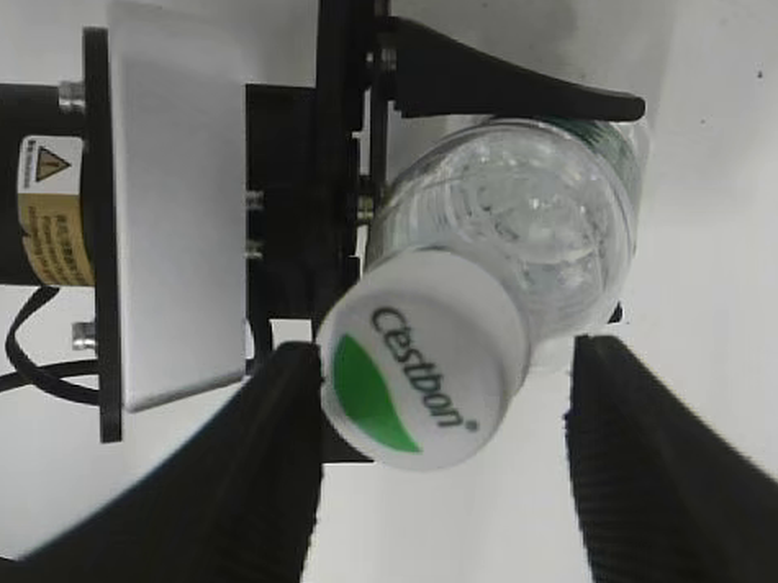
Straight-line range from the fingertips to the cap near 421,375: 0.3 inches.
